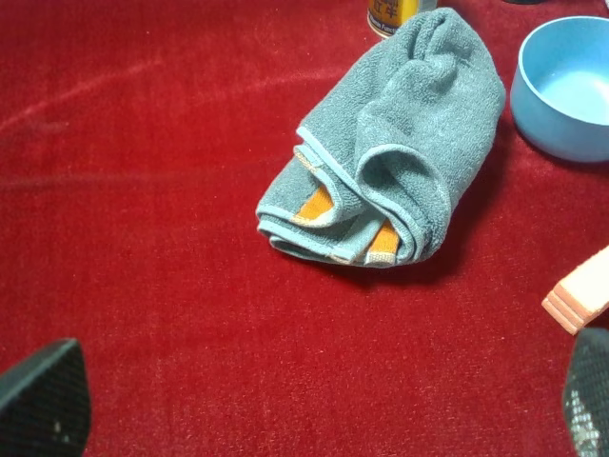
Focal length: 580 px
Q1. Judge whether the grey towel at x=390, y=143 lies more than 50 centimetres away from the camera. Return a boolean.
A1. False

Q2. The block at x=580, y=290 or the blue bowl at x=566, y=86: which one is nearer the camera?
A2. The block.

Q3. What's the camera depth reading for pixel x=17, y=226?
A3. About 42.7 centimetres.

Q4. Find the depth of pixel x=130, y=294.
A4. About 39.7 centimetres.

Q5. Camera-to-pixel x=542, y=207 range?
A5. About 42.9 centimetres.

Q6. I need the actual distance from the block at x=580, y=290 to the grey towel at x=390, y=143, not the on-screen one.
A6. About 14.6 centimetres.

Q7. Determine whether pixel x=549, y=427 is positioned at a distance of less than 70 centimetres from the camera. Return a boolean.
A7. True

